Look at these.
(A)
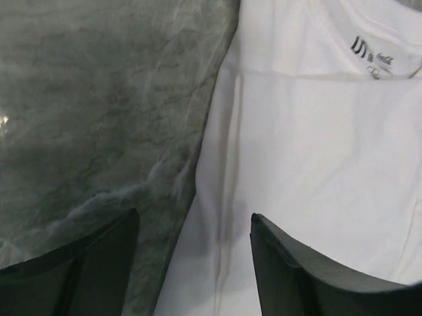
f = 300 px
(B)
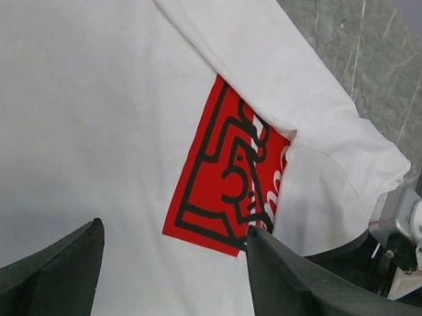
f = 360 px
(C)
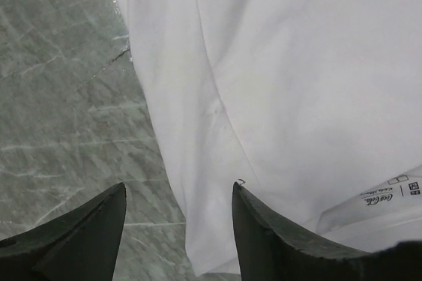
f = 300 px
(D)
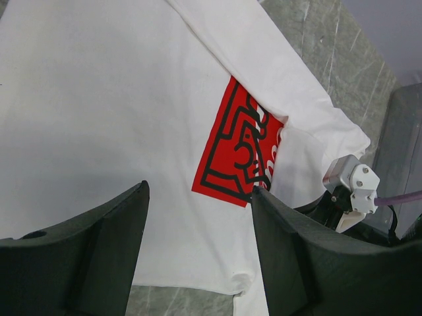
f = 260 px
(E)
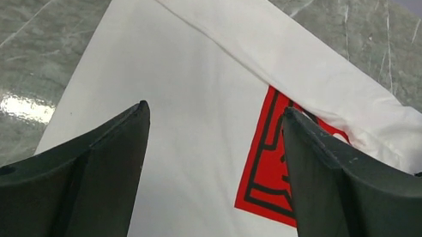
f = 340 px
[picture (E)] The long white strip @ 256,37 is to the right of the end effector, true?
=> yes
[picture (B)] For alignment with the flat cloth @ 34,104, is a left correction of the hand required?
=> yes
